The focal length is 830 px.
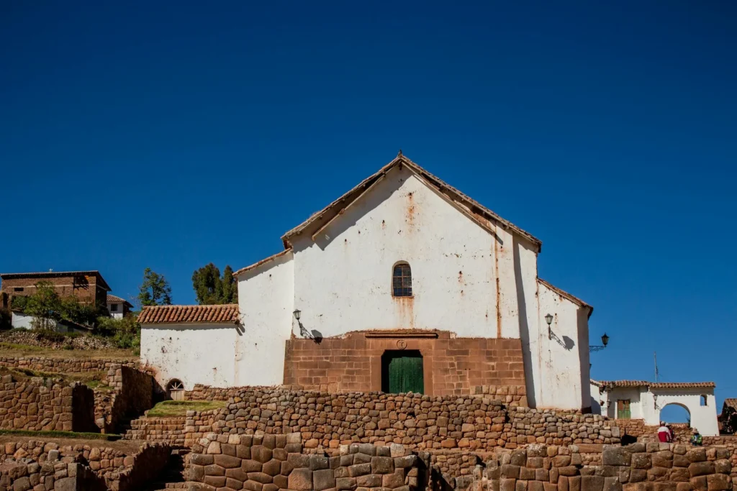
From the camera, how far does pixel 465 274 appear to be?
83.5 ft

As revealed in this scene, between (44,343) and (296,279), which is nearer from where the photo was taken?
(296,279)

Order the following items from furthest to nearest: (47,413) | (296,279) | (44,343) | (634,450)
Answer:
(44,343) → (296,279) → (47,413) → (634,450)

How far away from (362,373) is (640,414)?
83.9 feet

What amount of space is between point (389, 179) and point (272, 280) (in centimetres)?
496

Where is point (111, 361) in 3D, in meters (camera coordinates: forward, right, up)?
(26.69, -8.29, -3.76)

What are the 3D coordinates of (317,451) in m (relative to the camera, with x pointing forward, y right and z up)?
(11.96, -0.74, -2.98)

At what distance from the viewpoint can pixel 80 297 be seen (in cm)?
5041

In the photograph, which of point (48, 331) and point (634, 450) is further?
point (48, 331)

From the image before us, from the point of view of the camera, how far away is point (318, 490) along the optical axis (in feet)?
33.5

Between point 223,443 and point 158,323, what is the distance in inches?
666

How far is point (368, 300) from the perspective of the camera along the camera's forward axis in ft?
83.8

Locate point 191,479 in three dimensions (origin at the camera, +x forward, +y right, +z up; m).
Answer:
(10.42, -2.22, -2.94)

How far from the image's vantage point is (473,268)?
25500mm

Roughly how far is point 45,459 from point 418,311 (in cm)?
1169

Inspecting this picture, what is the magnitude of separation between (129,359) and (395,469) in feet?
68.7

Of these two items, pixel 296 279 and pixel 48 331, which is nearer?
pixel 296 279

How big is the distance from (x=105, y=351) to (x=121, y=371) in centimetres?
1102

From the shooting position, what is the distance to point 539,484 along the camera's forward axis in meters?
10.0

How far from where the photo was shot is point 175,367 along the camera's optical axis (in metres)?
26.4

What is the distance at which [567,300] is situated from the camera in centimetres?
2505

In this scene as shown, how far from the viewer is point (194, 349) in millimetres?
26422

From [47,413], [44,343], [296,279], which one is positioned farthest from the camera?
[44,343]
